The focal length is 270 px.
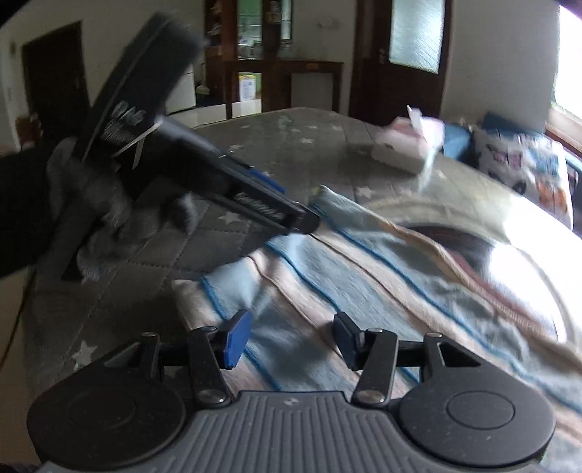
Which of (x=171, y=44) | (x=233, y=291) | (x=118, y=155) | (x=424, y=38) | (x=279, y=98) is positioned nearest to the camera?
(x=171, y=44)

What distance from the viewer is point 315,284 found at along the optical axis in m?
0.192

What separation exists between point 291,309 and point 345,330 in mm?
69

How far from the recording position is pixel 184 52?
0.092 meters

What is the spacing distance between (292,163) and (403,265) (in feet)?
0.753

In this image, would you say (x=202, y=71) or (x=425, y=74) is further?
(x=202, y=71)

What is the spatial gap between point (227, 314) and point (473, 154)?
59.18 inches

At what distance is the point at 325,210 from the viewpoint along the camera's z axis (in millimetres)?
250

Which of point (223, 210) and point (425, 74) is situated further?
point (425, 74)

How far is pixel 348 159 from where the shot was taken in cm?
39.3

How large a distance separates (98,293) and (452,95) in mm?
2088

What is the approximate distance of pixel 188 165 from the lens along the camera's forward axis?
13.0 cm

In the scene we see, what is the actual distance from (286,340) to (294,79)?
9.483 feet

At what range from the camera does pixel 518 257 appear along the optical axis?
238mm

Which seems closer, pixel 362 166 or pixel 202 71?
pixel 362 166

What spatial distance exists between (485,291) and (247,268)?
210 millimetres

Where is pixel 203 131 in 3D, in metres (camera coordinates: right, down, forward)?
(-0.179, -0.249, 0.499)

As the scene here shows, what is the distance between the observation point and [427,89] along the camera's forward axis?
161.0cm

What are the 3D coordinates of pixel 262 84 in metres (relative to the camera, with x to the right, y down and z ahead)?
(-0.333, -1.949, 2.699)

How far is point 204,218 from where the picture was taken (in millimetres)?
269

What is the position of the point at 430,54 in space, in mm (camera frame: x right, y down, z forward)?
(1137, -1608, 1527)

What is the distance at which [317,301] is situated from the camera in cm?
18.1

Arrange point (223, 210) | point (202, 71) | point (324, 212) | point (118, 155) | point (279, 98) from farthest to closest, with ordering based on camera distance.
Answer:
point (202, 71), point (279, 98), point (223, 210), point (324, 212), point (118, 155)
